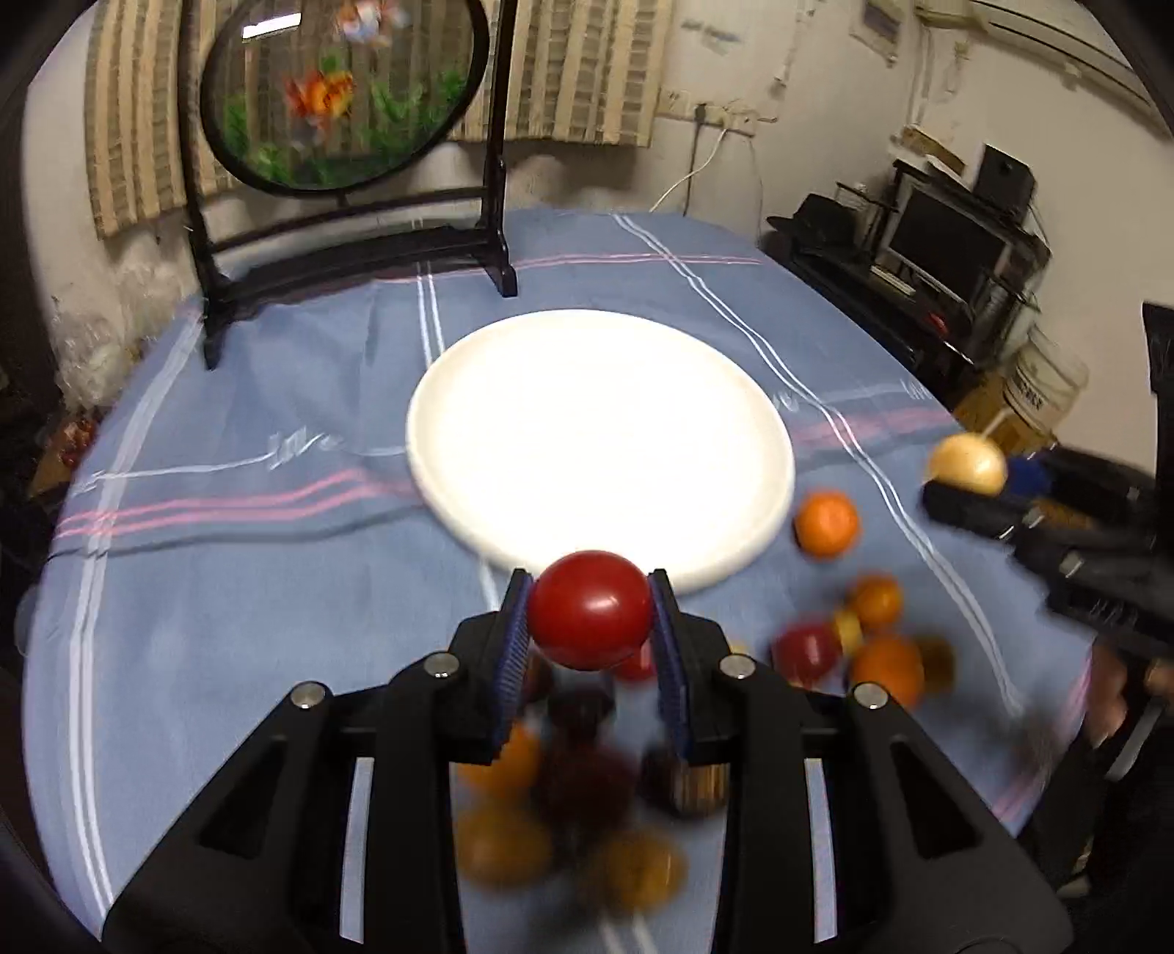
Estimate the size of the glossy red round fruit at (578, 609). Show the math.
True size ≈ 3.0 cm
Endpoints: (528, 607), (654, 614)
Apparent size = √((654 - 528)² + (614 - 607)²) = 126 px
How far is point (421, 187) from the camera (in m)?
0.90
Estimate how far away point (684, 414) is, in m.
0.34
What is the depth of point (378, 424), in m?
0.30
